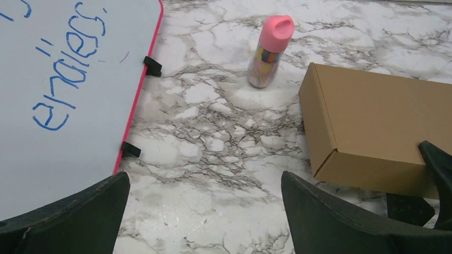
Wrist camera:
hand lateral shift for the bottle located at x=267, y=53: 8 centimeters to the right
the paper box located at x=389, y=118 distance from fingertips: 30 centimeters
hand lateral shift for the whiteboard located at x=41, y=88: 19 centimeters to the left
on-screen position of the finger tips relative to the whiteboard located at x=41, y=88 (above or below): below
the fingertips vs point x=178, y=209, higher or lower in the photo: higher
